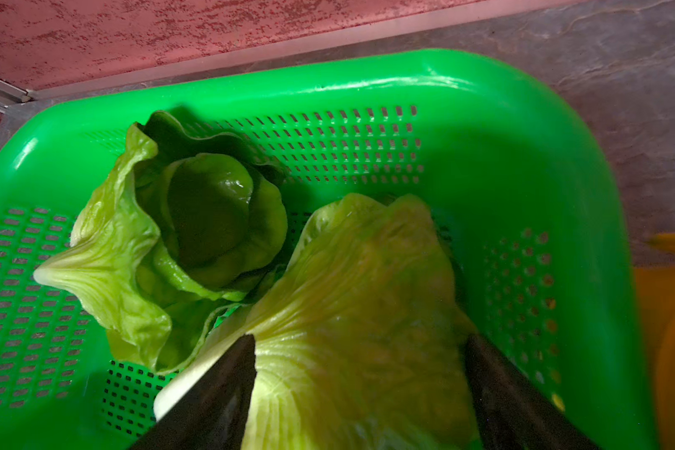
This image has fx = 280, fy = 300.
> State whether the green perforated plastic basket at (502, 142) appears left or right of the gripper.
right
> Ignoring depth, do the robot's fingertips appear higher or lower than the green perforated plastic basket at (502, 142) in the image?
lower
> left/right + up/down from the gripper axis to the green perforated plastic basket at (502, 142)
6.0 centimeters right / 5.3 centimeters up
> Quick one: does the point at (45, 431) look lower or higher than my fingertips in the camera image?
lower
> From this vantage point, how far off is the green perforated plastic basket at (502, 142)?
11.8 centimeters
